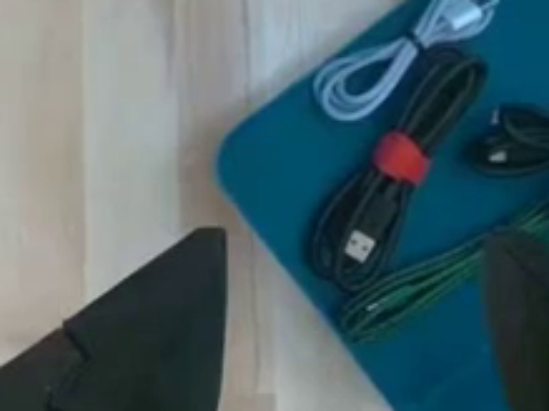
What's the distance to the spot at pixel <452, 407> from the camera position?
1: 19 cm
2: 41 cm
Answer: 2: 41 cm
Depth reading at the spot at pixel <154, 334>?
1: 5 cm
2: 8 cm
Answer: 2: 8 cm
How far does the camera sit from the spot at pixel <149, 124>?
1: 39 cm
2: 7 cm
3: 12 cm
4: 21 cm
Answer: 1: 39 cm
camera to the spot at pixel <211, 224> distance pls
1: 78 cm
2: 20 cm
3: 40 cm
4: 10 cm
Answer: 3: 40 cm
